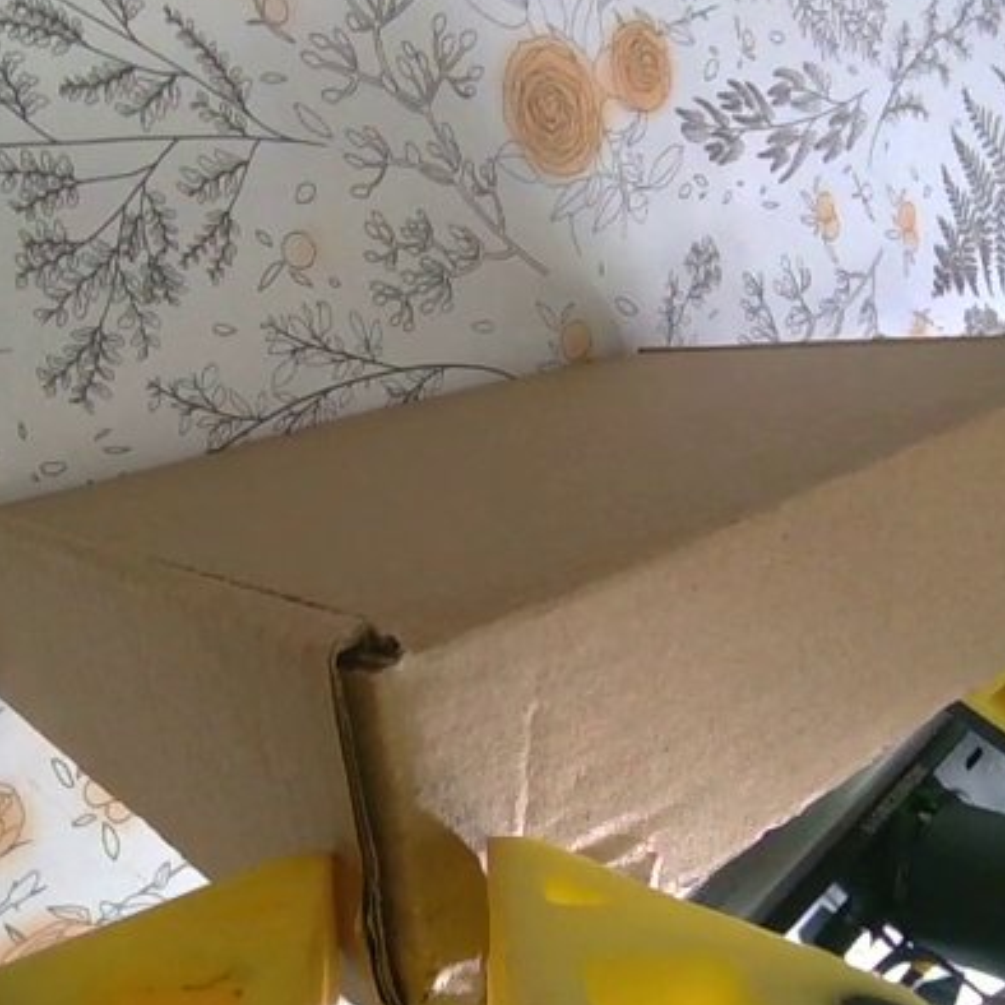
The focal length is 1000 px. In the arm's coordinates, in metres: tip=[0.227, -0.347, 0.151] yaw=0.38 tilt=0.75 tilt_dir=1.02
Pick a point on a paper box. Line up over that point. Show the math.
Paper box: pixel (587, 582)
Going straight down, the gripper lands at: (410, 895)
Gap right in the picture ≈ 0.018 m
Gap up in the picture ≈ 0.028 m
Picture right, in the arm's axes = (cos(yaw), sin(yaw)) = (cos(0.38), sin(0.38)) = (0.929, 0.371)
Picture up, in the arm's axes = (-sin(yaw), cos(yaw)) = (-0.371, 0.929)
Move = gap right × picture right + gap up × picture up = 0.018 × (0.929, 0.371) + 0.028 × (-0.371, 0.929) = (0.006, 0.033) m
New position = tip + move = (0.227, -0.347) + (0.006, 0.033) = (0.233, -0.314) m
Distance to move = √(0.006² + 0.033²) = 0.034 m
Lined up already (within 0.02 m)? 0.034 ≥ 0.02, so no
